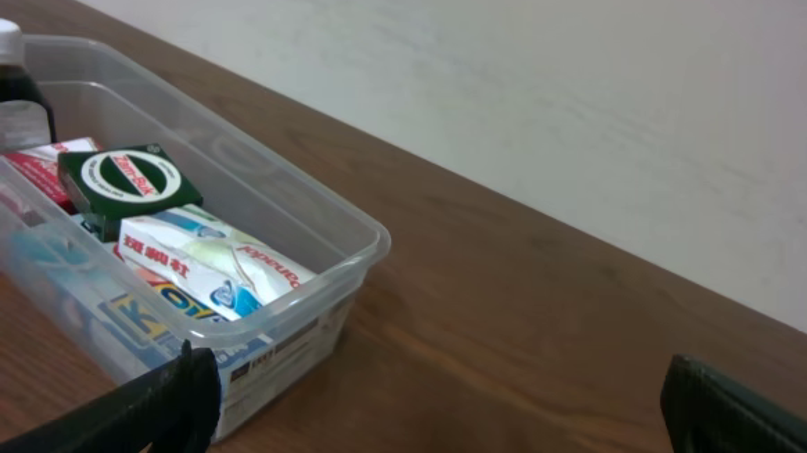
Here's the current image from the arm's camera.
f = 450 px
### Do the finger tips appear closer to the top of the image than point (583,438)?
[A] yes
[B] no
[A]

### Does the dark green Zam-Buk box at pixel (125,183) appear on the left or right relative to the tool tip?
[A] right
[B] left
[B]

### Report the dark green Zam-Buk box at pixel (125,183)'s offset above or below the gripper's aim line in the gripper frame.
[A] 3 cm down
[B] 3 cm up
[A]

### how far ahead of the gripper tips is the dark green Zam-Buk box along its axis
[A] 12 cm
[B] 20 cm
[B]

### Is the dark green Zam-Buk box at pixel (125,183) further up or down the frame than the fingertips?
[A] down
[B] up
[B]

